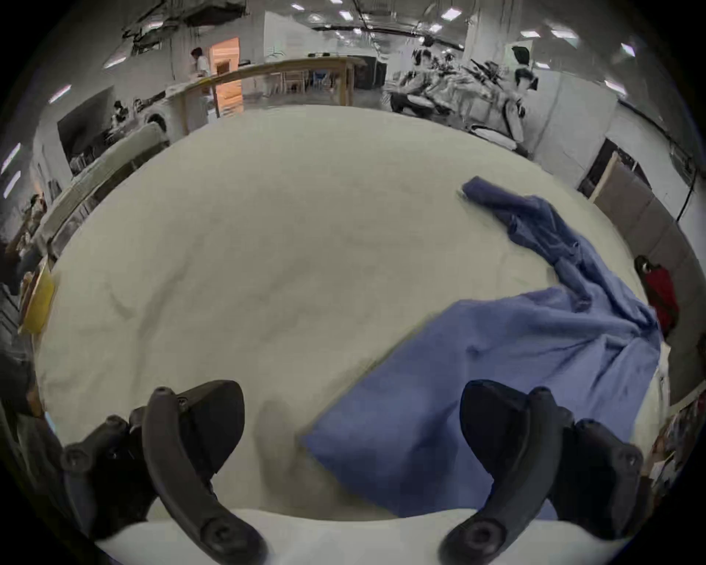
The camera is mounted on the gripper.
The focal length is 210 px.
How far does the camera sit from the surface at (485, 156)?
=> 389 millimeters.
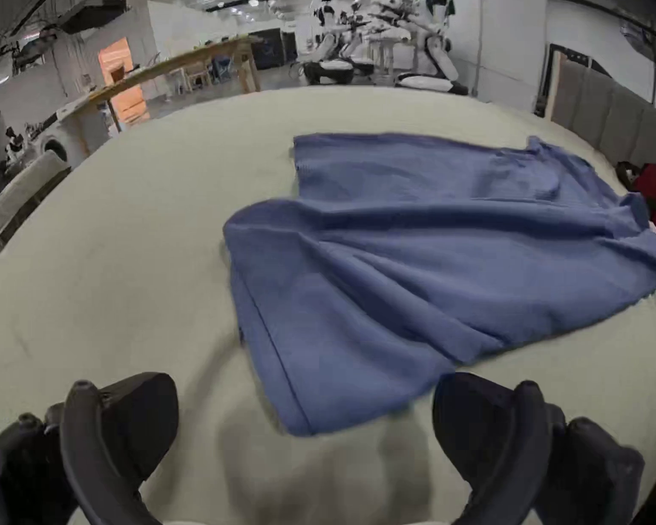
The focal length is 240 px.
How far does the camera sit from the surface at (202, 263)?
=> 175 millimeters.
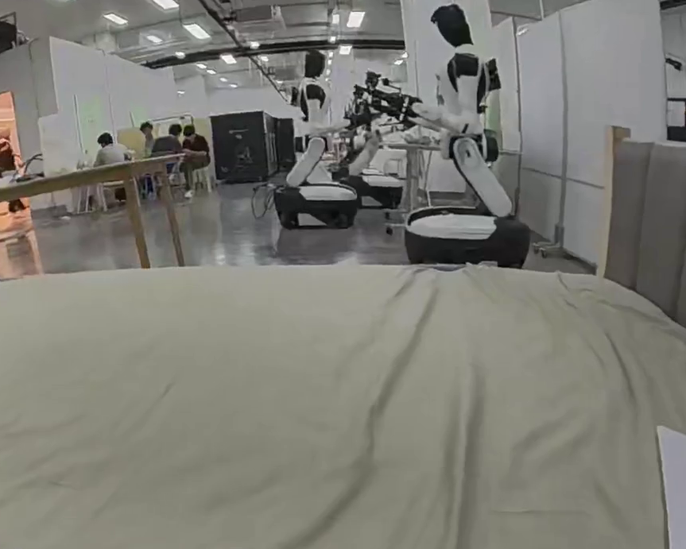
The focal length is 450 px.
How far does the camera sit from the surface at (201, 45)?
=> 7558 millimeters.
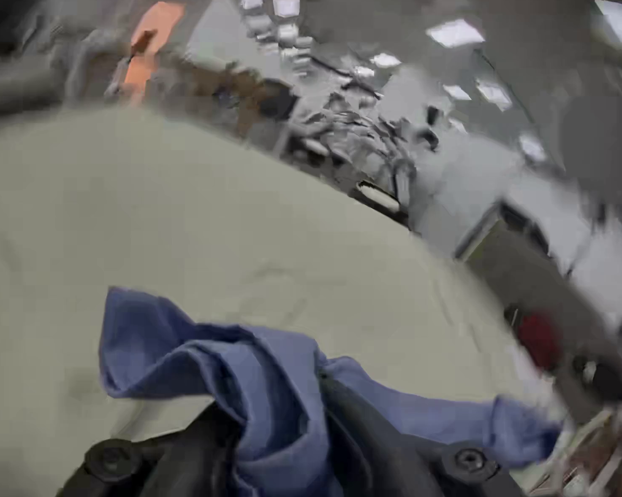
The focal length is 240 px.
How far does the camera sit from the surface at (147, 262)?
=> 254 millimeters.
